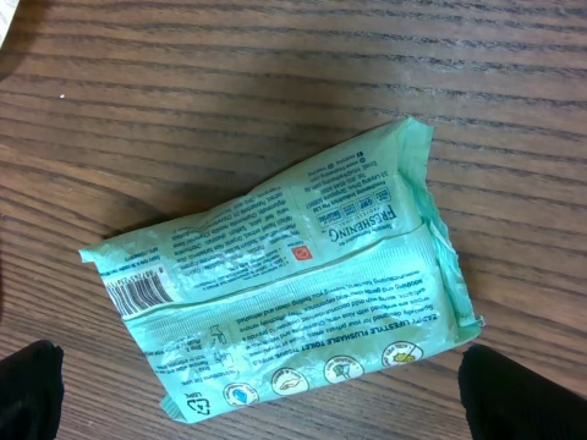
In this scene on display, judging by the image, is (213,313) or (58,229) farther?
(58,229)

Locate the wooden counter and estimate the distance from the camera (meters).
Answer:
(568, 146), 0.131 meters

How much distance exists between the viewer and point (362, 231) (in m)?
0.118

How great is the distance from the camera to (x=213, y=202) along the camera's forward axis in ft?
0.485

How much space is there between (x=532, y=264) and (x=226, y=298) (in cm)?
10.5

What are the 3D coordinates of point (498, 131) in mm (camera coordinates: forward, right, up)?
(132, 66, 29)

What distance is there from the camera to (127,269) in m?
0.130

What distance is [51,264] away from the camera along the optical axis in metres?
0.162

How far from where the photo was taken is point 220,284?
0.126m

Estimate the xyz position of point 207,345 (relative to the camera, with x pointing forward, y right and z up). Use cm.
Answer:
(13.5, -3.0, -4.3)

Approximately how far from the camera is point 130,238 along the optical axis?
5.16 inches

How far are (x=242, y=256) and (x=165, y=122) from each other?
2.35 inches

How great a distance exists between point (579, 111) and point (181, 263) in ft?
0.439

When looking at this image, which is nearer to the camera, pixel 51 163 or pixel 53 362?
pixel 53 362

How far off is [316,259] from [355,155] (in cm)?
3.3

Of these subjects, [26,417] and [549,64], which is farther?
[549,64]

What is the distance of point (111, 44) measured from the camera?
0.138m

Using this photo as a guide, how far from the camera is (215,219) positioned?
124 mm
